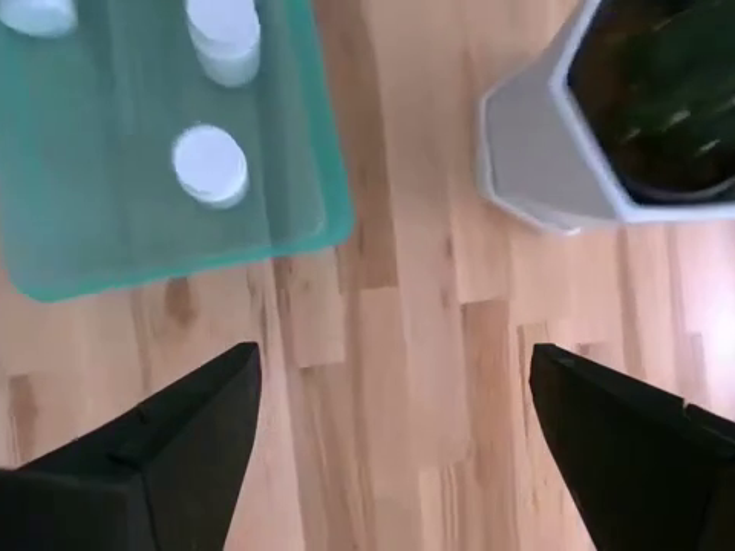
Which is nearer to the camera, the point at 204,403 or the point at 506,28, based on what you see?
the point at 204,403

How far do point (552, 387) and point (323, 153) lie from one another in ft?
0.915

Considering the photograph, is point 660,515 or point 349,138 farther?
point 349,138

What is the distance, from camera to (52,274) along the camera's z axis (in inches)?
12.36

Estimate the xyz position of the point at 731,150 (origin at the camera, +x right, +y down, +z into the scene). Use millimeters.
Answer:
(186, -64, 256)

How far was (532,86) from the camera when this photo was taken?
0.842ft

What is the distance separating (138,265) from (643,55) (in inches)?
12.29

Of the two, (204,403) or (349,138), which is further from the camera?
(349,138)

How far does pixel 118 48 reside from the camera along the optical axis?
31.7cm

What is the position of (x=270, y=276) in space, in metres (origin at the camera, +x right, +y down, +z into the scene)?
(-0.067, 0.001, 0.342)

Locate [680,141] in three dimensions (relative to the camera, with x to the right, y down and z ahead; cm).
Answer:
(15.4, -6.6, 24.6)

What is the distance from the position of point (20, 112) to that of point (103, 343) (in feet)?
0.509

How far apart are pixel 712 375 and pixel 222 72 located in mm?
447

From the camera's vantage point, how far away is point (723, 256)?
0.415 meters

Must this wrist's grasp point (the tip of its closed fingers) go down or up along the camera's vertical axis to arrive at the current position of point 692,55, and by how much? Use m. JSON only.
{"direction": "up", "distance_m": 0.112}

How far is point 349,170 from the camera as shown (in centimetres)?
35.0

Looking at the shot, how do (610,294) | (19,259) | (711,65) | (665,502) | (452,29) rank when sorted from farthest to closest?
(610,294)
(452,29)
(19,259)
(711,65)
(665,502)

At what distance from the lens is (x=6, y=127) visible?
0.305m

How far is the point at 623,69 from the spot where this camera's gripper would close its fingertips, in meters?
0.226

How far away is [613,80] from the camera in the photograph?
10.09 inches

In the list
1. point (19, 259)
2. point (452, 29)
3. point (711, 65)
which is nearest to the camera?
point (711, 65)

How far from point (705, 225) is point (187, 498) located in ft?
1.511

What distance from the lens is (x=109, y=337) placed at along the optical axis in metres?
0.322

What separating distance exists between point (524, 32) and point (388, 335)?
24.7 cm

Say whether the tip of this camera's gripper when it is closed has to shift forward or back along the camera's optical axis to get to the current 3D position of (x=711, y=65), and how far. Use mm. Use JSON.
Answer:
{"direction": "forward", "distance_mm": 94}

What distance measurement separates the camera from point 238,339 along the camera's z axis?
0.339m

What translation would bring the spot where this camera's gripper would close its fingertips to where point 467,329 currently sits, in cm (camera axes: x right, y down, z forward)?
(6.6, 2.2, 26.4)
